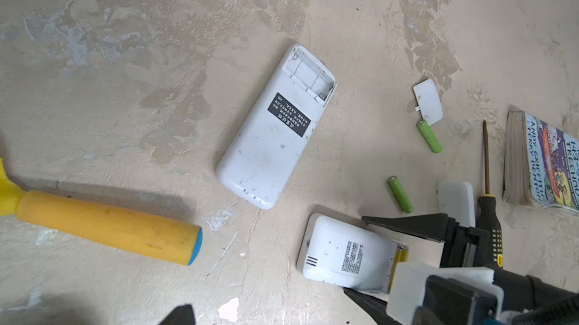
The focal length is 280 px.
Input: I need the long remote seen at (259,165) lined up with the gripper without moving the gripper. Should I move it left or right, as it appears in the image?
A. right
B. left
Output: A
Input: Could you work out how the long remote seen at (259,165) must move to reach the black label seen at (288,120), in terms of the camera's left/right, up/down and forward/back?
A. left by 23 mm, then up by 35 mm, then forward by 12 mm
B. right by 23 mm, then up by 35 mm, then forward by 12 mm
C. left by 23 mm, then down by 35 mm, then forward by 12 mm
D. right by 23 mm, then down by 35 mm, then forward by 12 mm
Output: B
